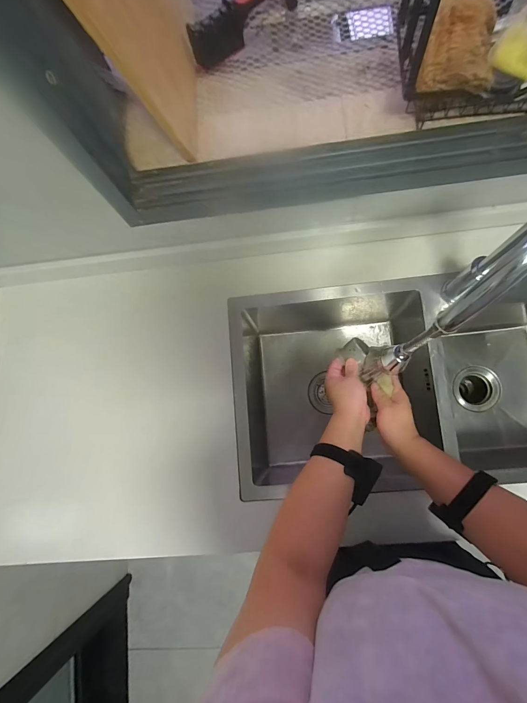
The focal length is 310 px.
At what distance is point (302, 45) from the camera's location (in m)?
0.61

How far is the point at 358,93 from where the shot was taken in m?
0.57

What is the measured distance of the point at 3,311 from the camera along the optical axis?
2.371 ft

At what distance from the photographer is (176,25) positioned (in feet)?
1.93

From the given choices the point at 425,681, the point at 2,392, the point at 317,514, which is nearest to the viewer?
the point at 425,681

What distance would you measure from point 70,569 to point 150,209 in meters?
1.04

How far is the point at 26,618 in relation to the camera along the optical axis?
0.80m

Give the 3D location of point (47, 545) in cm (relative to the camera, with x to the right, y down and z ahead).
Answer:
(-54.5, 50.2, 79.5)

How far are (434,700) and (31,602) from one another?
3.446 ft

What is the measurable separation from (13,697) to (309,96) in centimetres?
148.3

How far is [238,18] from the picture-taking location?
1.920ft

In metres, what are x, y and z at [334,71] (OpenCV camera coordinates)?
(0.132, -0.493, 0.588)

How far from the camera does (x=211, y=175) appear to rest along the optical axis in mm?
548

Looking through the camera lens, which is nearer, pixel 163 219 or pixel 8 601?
pixel 163 219

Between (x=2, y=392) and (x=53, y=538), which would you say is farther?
(x=53, y=538)

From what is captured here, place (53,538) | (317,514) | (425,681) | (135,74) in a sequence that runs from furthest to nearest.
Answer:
(53,538) → (135,74) → (317,514) → (425,681)

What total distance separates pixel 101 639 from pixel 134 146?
1.66 metres

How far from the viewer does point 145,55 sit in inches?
18.69

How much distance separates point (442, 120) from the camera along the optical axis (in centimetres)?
52.8

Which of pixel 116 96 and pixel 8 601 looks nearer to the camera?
pixel 116 96

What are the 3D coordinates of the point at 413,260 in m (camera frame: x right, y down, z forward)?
(0.308, -0.177, 0.625)

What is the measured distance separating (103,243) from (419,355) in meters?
0.72

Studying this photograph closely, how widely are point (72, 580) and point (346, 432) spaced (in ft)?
3.39
